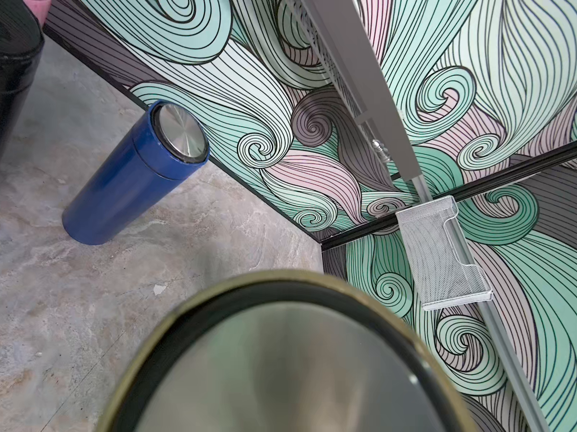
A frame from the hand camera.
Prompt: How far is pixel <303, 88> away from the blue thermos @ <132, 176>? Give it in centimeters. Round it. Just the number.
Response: 40

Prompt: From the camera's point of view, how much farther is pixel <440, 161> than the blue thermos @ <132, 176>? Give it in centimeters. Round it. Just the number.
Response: 44

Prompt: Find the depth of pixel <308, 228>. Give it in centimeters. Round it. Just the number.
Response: 91

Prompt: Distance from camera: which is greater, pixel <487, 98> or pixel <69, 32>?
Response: pixel <487, 98>

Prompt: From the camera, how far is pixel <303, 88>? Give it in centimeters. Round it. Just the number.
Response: 52

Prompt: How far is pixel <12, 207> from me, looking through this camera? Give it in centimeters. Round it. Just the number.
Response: 28

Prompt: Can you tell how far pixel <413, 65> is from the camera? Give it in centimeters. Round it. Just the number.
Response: 48

